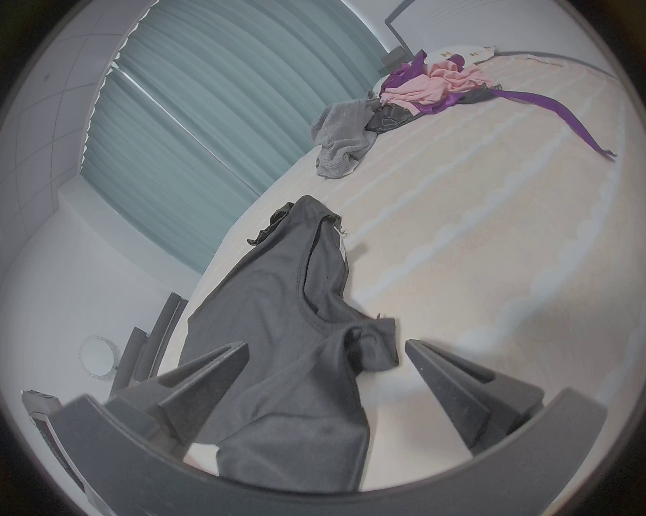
In camera coordinates, the spot at pixel (360, 183) has a depth of 0.27 metres.
Taking depth into account, the spot at pixel (463, 229) and the spot at pixel (183, 276) are 2.89 metres apart.
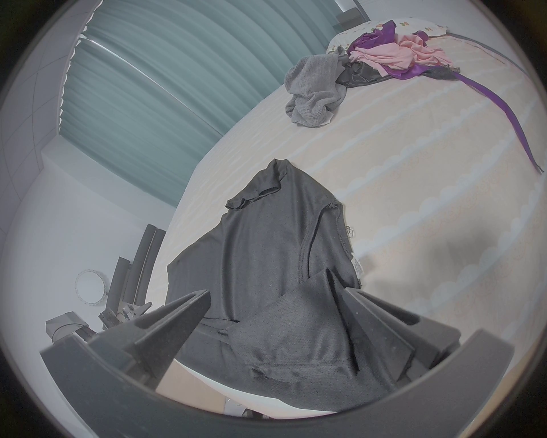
In camera coordinates, the spot at pixel (369, 271) has a depth of 0.13 metres.
Taking depth into account, the spot at pixel (408, 239) and the spot at pixel (181, 119) are 1.90 metres apart.
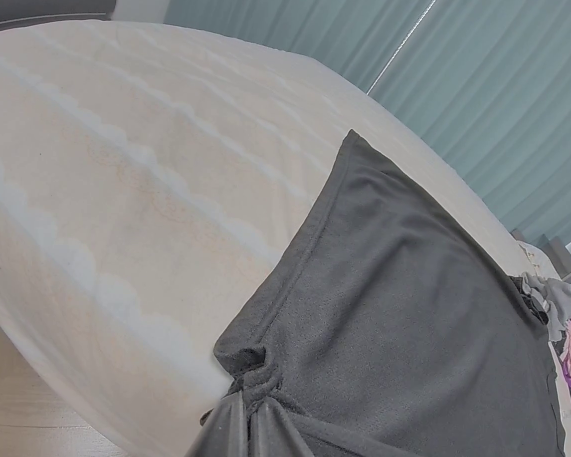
In camera coordinates, the spot at pixel (365, 99) has a depth of 1.00 metres.
Taking depth into account, the spot at pixel (336, 174) and the spot at pixel (363, 286) are 0.14 metres apart.
